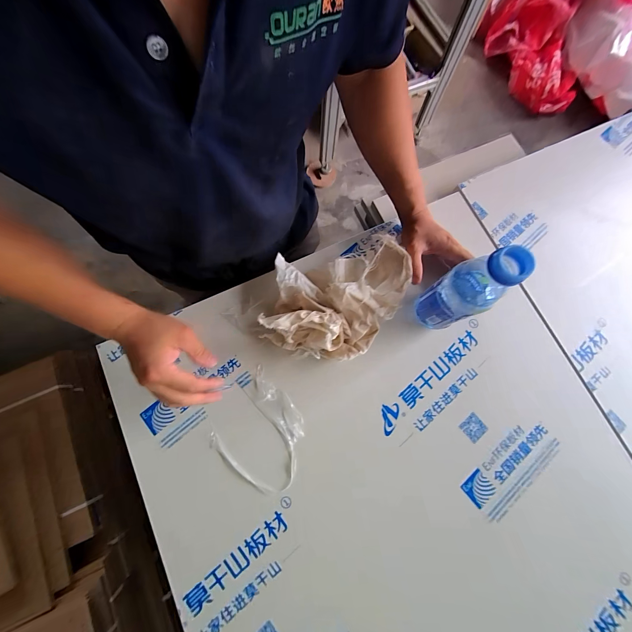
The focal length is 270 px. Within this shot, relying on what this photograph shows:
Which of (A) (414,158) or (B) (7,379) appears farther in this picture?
(B) (7,379)

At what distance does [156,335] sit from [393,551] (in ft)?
1.487

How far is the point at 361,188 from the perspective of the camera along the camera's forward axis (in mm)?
1566

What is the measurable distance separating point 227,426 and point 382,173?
45.9 centimetres

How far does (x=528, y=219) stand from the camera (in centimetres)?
51.0

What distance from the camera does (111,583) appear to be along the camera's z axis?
88.8 centimetres

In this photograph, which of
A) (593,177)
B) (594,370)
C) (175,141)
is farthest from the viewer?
(593,177)

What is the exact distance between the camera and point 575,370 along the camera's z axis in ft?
1.476

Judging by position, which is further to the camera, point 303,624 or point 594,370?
point 594,370

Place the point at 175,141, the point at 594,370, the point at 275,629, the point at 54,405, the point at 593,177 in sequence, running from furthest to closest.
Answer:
the point at 54,405, the point at 593,177, the point at 594,370, the point at 275,629, the point at 175,141

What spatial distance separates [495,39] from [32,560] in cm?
339.2

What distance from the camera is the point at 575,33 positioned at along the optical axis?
163.6 centimetres

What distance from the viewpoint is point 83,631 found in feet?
2.605

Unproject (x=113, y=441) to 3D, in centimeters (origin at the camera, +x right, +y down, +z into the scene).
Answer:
(-84.1, 52.4, 114.0)

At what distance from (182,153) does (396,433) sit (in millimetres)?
436

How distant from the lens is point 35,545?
2.797 feet

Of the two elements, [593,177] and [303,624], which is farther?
[593,177]

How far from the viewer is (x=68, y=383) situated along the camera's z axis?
0.995 m

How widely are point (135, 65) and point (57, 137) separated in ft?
0.223

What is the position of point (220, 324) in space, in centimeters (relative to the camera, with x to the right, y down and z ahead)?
(-15.9, 1.4, 45.5)

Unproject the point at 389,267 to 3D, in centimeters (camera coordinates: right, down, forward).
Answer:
(12.4, -8.1, 46.2)

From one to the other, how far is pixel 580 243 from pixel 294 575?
756mm

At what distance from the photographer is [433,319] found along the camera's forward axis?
1.332 feet
